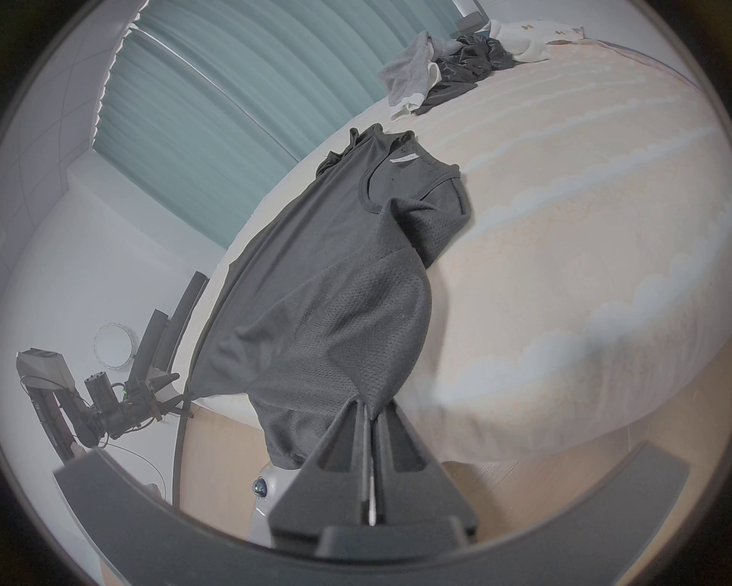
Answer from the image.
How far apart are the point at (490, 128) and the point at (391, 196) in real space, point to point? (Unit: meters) 0.131 meters
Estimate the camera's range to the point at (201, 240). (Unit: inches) 78.7 inches
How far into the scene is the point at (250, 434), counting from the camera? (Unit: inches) 31.9 inches
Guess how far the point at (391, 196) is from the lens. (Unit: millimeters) 183 millimeters
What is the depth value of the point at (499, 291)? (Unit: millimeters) 81 millimeters
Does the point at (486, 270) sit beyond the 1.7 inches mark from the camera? yes
